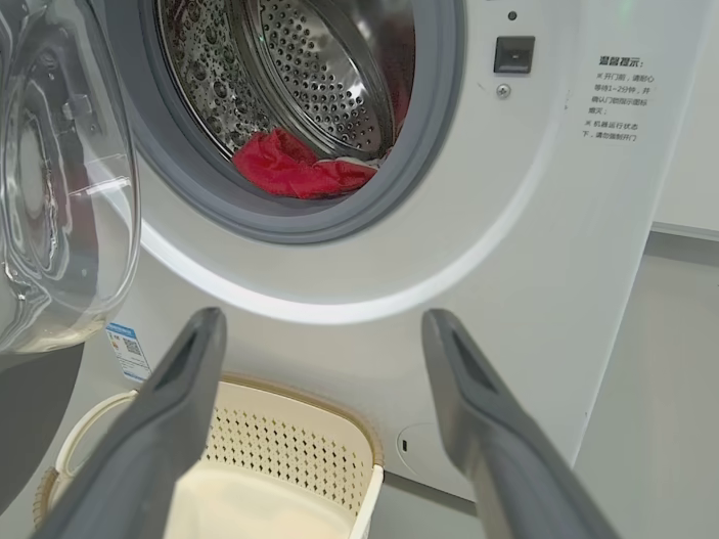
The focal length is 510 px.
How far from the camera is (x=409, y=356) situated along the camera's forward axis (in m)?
0.447

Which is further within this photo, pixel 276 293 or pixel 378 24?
pixel 378 24

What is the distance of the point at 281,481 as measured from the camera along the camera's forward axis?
55.4cm

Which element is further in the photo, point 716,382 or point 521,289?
point 716,382

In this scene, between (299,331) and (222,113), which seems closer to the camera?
(299,331)

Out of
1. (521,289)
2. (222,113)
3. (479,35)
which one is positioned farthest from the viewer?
(222,113)

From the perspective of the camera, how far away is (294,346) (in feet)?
1.623

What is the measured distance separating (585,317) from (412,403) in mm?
179

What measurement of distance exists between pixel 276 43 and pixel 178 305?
1.394 ft

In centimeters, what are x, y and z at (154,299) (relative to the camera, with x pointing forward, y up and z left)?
(54.1, -3.3, 22.7)

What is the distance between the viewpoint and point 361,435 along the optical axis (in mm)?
470

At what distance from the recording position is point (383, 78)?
2.297ft

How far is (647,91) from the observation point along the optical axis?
282 millimetres

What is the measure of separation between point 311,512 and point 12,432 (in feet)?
1.090

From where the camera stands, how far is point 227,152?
0.526 meters

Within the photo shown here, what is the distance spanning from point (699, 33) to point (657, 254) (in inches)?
31.18

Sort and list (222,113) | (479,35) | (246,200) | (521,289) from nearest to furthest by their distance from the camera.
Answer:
(479,35), (521,289), (246,200), (222,113)

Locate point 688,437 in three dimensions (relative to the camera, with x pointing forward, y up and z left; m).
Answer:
(0.634, -0.200, -0.390)

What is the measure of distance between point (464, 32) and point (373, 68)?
416 millimetres

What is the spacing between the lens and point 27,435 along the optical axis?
304mm

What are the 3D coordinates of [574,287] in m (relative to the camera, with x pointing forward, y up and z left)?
(0.357, -0.013, -0.143)

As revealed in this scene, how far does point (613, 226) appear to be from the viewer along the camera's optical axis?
0.326m

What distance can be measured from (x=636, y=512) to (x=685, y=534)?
0.046 metres
